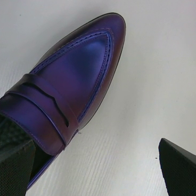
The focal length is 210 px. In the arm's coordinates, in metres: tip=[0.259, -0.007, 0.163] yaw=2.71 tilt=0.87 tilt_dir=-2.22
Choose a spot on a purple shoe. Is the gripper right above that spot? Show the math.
Purple shoe: at (68, 90)
Spot straight below the gripper: (76, 130)
Offset right in the image ≈ -0.009 m
Offset up in the image ≈ 0.045 m
Image right, in the arm's axes = (cos(yaw), sin(yaw)) = (cos(2.71), sin(2.71)) = (-0.908, 0.418)
Image up, in the arm's axes = (-sin(yaw), cos(yaw)) = (-0.418, -0.908)
Move = offset right * image right + offset up * image up = -0.009 * (-0.908, 0.418) + 0.045 * (-0.418, -0.908) = (-0.011, -0.045) m
New position = tip + move = (0.259, -0.007) + (-0.011, -0.045) = (0.248, -0.052) m
Distance to move = sqrt((-0.011)^2 + (-0.045)^2) = 0.046 m
Lined up (within 0.02 m)? 0.046 >= 0.02, so no
